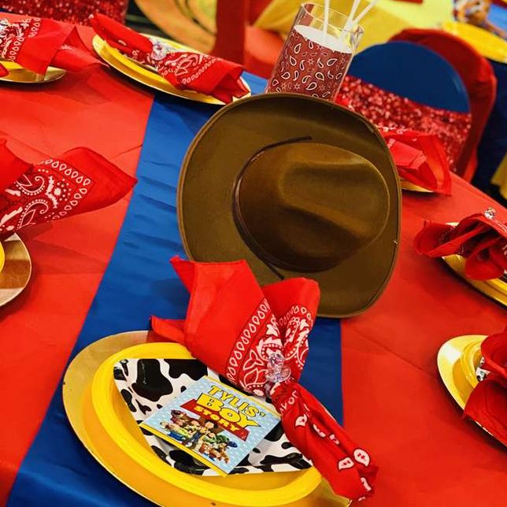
Input: The red bandana napkin at (267, 357) less wide than 0.3 meters? True or false?
Output: true
Input: How long is the yellow paper plate at (168, 475) please?
Output: around 0.26 meters
Input: Report the depth value at the red bandana napkin at (267, 357).
Output: around 1.67 meters
Input: Need depth of the stack of plates at (141, 458) from the camera.
Output: around 1.51 meters
Input: Not the length, the width: how wide is the brown cowboy hat?
Output: around 0.33 meters
Input: how long is the stack of plates at (141, 458)
Output: around 0.34 meters
Input: Measure the gold charger plate at (149, 73) for me, longest side.
Output: around 0.29 meters
Input: the yellow paper plate at (168, 475) vs the brown cowboy hat, which is further away
Output: the brown cowboy hat
